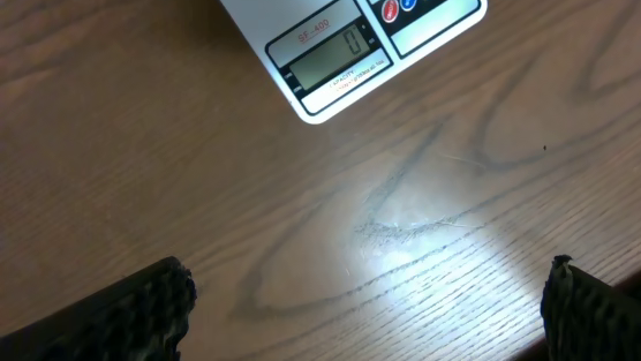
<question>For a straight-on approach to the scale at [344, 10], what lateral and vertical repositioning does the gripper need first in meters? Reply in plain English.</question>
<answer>The horizontal and vertical correction to target the scale is 0.02 m to the left and 0.05 m up.</answer>
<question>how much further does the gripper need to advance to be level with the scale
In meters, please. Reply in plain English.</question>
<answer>The fingertips would draw level with the scale after a forward move of 0.19 m.</answer>
